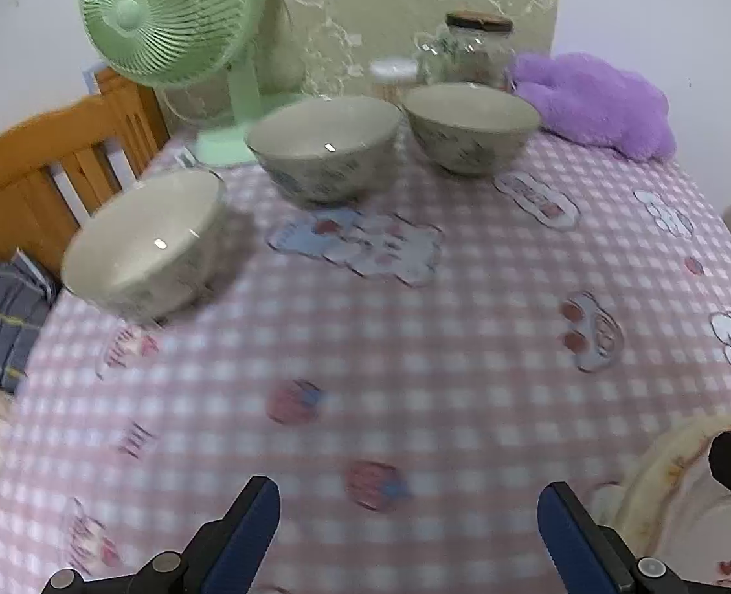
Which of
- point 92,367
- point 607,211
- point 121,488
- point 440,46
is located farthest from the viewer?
point 440,46

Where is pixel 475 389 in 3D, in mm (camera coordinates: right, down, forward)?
(62, 52, 215)

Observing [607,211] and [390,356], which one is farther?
[607,211]

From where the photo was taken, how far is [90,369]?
0.25 m

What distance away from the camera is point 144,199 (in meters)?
0.27

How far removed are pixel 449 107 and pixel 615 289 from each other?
23.3cm

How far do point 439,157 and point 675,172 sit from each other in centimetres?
35.1

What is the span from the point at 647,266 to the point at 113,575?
44.8cm

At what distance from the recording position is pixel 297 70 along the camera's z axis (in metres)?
0.48

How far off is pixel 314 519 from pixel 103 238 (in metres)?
0.25

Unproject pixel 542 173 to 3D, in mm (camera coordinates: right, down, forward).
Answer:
(174, -134, 365)

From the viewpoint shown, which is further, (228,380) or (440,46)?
(440,46)

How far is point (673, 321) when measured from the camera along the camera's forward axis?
0.24 m

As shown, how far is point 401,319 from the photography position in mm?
251

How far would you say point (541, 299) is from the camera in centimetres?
25.7

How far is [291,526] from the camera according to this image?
0.17m

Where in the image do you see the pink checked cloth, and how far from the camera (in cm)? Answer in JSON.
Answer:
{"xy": [467, 326], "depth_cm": 24.4}

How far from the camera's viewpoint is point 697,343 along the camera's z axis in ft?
0.73
